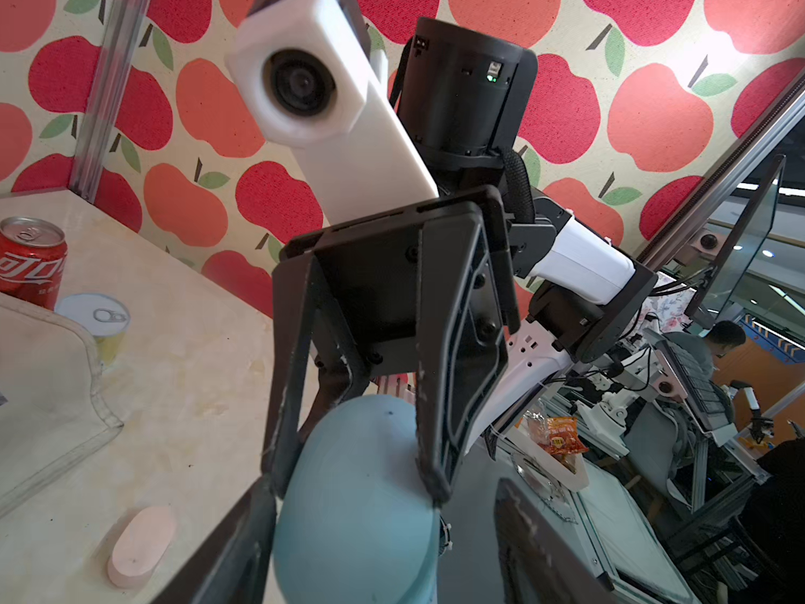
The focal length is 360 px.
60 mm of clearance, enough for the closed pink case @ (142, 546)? Yes.
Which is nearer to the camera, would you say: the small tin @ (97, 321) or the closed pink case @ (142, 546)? The closed pink case is closer.
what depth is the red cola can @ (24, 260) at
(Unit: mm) The depth is 396 mm.
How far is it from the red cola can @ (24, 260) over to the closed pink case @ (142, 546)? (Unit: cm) Estimated: 31.2 cm.
